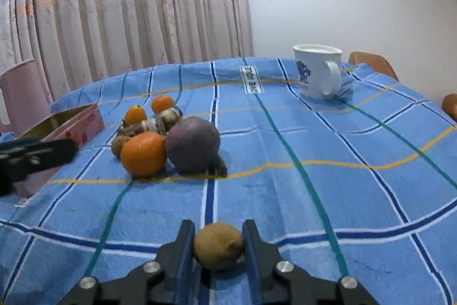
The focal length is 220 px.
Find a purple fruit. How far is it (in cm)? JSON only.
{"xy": [193, 145], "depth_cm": 17.3}
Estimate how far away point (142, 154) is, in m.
0.183
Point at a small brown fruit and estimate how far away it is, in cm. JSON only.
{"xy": [218, 250], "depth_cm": 10.0}
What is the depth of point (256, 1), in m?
1.977
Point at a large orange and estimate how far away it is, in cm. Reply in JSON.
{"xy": [143, 153], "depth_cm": 18.3}
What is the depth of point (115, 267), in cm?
11.6
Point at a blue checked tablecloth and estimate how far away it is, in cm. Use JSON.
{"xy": [346, 185], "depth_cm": 14.9}
